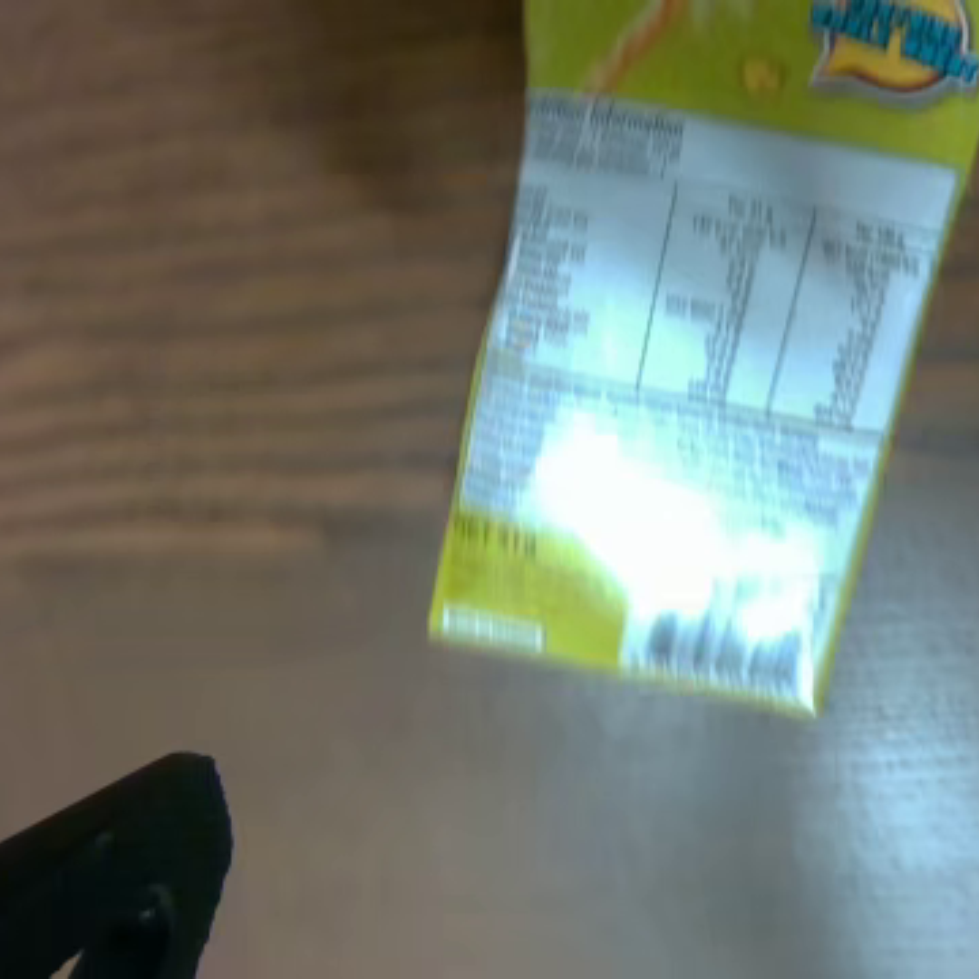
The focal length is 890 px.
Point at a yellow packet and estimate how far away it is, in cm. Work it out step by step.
Position in the image: (754, 126)
Opposite edges: (508, 275), (910, 357)
Span in the image = sqrt((910 - 508)^2 + (357 - 275)^2) = 410 px
Actual span ≈ 6.9 cm
Depth = focal length * actual span / span in the image = 890 * 6.9 / 410 = 15.0 cm
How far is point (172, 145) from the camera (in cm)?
17.7
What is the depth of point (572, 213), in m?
0.142
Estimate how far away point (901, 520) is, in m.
0.190
